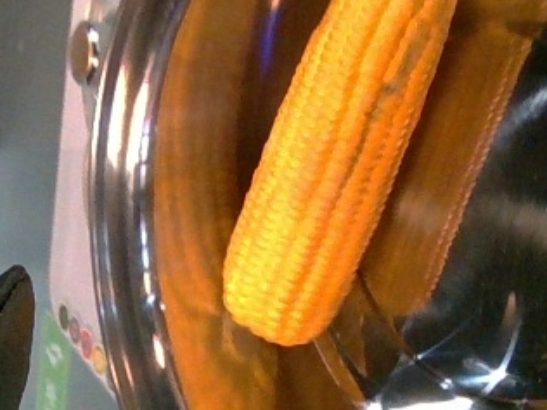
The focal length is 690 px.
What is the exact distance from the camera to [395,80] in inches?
9.07

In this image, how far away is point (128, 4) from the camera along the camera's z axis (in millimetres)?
273

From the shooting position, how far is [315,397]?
0.925ft

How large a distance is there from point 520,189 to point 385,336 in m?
0.087

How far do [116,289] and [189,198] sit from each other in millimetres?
48

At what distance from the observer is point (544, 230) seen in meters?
0.242

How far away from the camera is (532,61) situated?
0.781 ft

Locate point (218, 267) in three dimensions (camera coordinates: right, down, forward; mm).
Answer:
(-23, 26, 294)

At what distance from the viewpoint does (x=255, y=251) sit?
265 millimetres

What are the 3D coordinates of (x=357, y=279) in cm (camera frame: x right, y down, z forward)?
(3.7, 3.2, 30.8)

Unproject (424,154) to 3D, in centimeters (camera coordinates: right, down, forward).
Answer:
(6.0, -2.0, 27.3)

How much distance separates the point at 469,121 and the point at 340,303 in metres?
0.091

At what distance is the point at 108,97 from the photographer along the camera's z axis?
28.4 cm

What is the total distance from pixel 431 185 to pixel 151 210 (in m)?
0.113

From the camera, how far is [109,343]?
0.942 ft

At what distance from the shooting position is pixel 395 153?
0.245 metres

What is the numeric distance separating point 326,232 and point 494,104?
0.253ft

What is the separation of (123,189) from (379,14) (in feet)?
0.423
